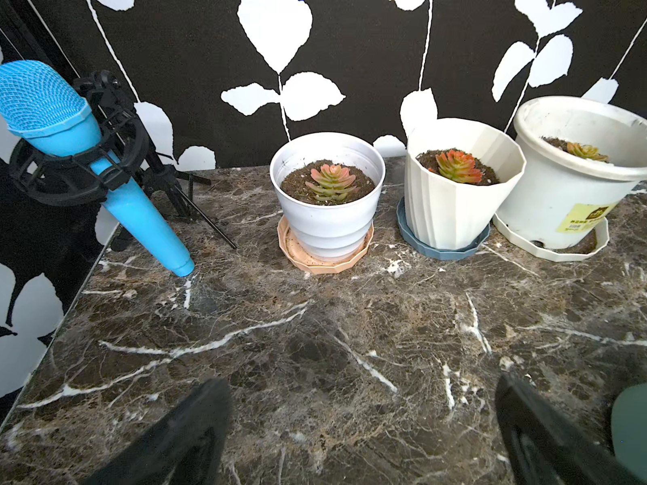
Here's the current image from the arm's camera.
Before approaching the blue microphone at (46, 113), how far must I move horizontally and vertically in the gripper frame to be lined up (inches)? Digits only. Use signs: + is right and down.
[-9, -3]

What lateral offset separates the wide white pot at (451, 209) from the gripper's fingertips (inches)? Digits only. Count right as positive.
4

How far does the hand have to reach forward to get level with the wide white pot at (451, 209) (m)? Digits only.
0.23

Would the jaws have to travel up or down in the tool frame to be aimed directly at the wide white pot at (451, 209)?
down

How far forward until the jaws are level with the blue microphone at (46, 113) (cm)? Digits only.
15

